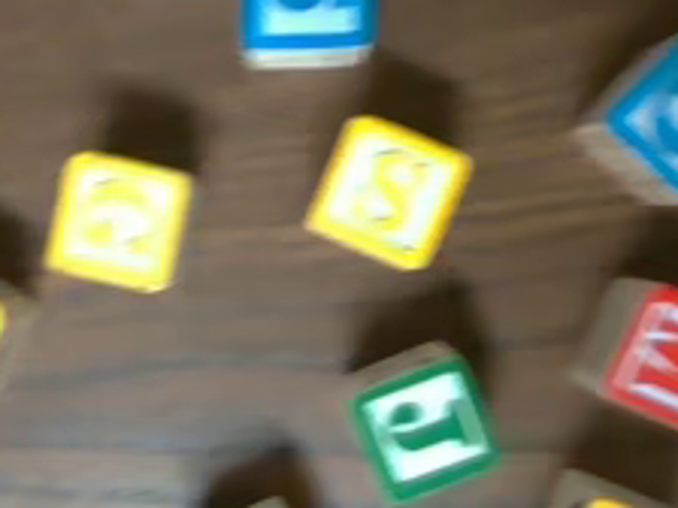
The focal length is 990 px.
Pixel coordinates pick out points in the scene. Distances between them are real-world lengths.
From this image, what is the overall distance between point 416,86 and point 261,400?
9.6cm

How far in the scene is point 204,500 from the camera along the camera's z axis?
27.6cm

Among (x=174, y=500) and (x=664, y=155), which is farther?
(x=174, y=500)

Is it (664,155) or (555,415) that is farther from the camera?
(555,415)

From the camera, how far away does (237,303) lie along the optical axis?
275 millimetres

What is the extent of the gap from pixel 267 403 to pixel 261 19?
105 mm

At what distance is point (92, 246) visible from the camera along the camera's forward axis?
24.3 centimetres

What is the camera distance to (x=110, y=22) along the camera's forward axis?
0.889 feet

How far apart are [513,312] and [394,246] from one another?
0.050m

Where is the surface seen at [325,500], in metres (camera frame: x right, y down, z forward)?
(-0.005, 0.070, 0.278)

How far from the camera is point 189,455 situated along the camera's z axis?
0.276 metres

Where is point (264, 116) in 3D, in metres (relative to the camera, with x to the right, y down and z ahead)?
(-0.021, -0.038, 0.273)

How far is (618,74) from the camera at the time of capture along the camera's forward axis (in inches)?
10.90

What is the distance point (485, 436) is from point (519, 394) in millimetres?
34

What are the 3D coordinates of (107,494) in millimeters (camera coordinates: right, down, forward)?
(-67, 70, 275)

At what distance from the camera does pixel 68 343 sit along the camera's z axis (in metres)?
0.273

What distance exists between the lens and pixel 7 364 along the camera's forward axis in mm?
268

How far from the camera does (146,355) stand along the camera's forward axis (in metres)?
0.274

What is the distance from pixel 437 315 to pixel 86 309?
9.8cm

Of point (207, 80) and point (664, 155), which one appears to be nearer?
point (664, 155)

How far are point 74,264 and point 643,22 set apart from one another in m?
0.163
